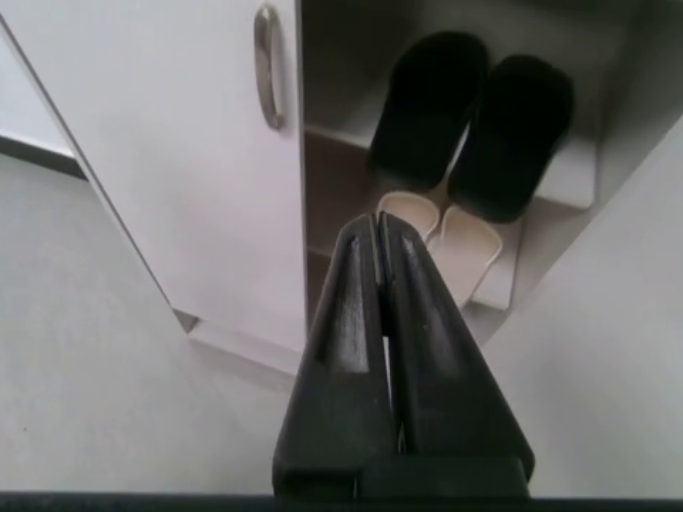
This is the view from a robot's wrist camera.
Input: Could you estimate how far the point at (90, 248) is from the camera (cm)?
Output: 105.6 cm
Input: camera to the black slippers at (475, 120) distance pls
I need it in cm.
Output: 49.4 cm
Input: Tell me the distance from the viewpoint to the point at (107, 290). I need it in cm.
Output: 101.0 cm
Input: The point at (507, 171) is how far from the camera (cm)?
Output: 47.2 cm
Input: How much more distant than the point at (423, 168) is the point at (44, 397) (cm)?
Output: 40.7 cm
Input: How far away does the point at (315, 46) sit from the point where this was shot (cm)?
Output: 55.0 cm
Input: Work out how far the point at (552, 154) is from the camera's viewpoint. I need it in cm.
Output: 48.0 cm
Input: what is distance between the black slippers at (475, 120) and the point at (90, 248)
I need it in cm.
Output: 91.8 cm
